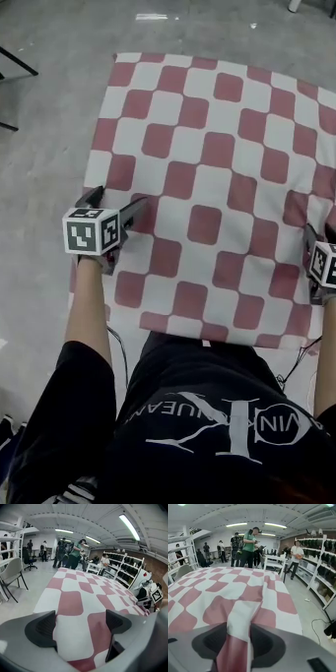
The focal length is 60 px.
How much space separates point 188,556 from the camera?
1.743 meters

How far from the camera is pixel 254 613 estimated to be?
0.136 meters

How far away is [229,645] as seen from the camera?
0.229 feet

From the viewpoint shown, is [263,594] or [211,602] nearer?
[211,602]

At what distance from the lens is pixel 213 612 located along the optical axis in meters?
0.119

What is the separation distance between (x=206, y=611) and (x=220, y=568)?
0.384 m

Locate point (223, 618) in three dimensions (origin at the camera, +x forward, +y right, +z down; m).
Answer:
(0.118, -0.065, 0.071)

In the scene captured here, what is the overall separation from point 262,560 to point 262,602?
1.682 m

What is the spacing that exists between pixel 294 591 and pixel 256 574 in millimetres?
1905

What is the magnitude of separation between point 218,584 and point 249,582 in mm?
138

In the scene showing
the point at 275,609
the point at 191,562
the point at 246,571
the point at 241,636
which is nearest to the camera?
the point at 241,636

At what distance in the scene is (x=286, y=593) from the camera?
8.37 inches

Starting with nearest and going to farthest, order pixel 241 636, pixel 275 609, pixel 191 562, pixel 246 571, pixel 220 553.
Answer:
pixel 241 636 < pixel 275 609 < pixel 246 571 < pixel 191 562 < pixel 220 553

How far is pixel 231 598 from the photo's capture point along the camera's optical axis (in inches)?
6.65

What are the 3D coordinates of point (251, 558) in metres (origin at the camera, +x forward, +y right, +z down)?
(1.885, 0.010, -0.977)

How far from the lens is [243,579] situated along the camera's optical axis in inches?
11.08

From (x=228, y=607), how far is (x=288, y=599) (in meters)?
0.189

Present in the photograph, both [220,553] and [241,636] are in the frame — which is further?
[220,553]

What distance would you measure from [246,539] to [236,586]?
185.0cm

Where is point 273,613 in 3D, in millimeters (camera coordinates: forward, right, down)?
(139, 55, 60)

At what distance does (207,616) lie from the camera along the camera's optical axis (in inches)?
4.21

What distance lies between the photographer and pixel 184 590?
12.2 cm

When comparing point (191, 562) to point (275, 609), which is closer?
point (275, 609)
